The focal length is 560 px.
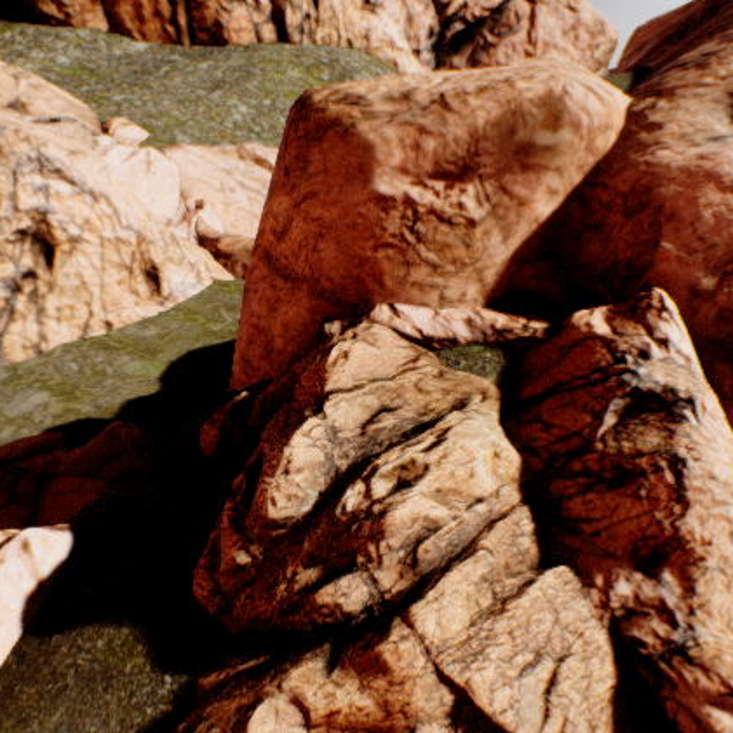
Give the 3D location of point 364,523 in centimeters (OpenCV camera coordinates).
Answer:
(-4, 134, 475)

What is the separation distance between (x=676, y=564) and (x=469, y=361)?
2721 mm

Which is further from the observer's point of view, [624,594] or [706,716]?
[624,594]

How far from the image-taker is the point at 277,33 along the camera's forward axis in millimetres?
52800

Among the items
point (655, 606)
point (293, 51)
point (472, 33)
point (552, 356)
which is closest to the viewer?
point (655, 606)

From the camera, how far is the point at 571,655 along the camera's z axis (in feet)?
16.4

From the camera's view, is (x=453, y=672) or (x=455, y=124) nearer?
(x=453, y=672)

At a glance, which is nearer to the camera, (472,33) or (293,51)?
(293,51)

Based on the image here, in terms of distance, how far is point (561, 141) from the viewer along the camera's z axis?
6.53 metres

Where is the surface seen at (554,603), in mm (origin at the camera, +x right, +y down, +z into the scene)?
(1626, 2103, 5093)

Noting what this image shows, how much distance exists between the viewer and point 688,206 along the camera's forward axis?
20.4 ft

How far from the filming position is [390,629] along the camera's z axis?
447cm

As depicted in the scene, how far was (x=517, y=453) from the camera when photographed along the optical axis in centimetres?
573

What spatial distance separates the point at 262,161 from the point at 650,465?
3149cm

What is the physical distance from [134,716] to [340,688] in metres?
2.10

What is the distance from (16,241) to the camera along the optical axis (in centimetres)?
1631

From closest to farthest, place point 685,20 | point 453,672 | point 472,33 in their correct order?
point 453,672 < point 685,20 < point 472,33

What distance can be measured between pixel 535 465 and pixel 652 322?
1850 mm

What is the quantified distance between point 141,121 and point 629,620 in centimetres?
3866

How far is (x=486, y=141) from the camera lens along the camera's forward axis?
6.35 m

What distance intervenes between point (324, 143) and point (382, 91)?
89cm

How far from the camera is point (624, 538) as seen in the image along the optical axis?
535cm

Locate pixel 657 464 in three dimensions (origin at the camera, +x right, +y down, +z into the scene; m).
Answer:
(2.49, 0.86, 5.18)
